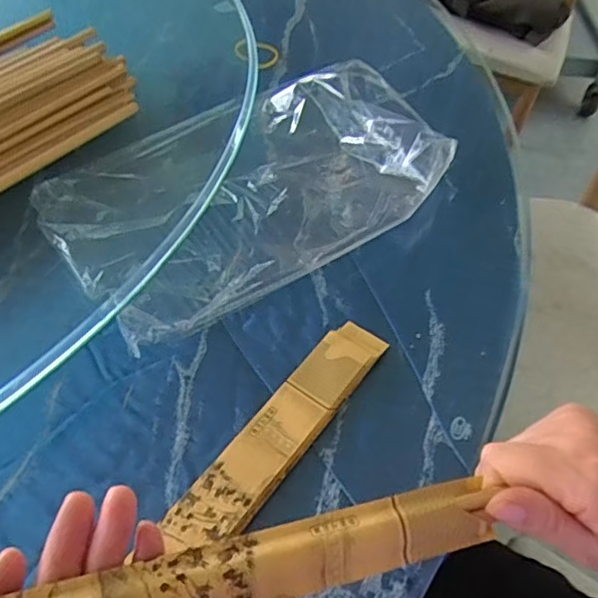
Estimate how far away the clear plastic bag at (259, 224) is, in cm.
43.7
